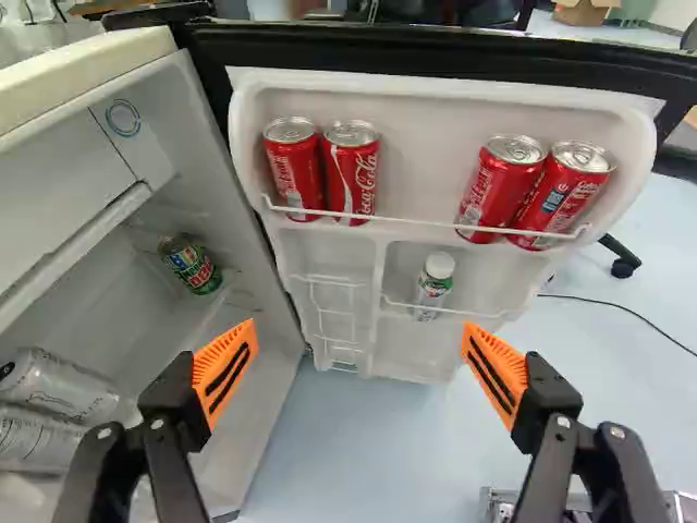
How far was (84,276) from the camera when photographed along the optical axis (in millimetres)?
484

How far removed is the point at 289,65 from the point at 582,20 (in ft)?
22.121

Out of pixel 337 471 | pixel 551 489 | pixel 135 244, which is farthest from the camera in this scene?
pixel 337 471

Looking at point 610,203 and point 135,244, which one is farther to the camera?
point 135,244

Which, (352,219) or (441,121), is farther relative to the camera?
(352,219)

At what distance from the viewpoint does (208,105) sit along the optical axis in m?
0.293

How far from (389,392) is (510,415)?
0.696 meters

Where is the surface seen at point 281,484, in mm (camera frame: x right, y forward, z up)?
(-188, 625, -519)

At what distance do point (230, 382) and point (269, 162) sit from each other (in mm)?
217

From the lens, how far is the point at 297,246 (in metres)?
0.387

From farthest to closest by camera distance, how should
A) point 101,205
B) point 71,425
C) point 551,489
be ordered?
point 71,425 → point 101,205 → point 551,489

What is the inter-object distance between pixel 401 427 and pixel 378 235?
61.0cm

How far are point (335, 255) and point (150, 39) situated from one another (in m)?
0.285

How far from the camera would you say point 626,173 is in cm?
22.1

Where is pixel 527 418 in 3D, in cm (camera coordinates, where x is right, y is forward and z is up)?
(7.4, 11.3, -6.5)

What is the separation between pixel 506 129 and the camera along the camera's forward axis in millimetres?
252

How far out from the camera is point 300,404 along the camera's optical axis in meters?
0.738

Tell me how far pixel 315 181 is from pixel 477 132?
172 mm

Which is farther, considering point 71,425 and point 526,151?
point 71,425

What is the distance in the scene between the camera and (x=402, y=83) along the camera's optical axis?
0.780ft

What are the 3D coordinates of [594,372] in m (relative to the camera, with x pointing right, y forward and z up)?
(0.759, 0.826, -0.329)

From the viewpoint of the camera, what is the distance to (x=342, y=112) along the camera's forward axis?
0.268 metres

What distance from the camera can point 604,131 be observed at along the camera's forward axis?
0.763 ft
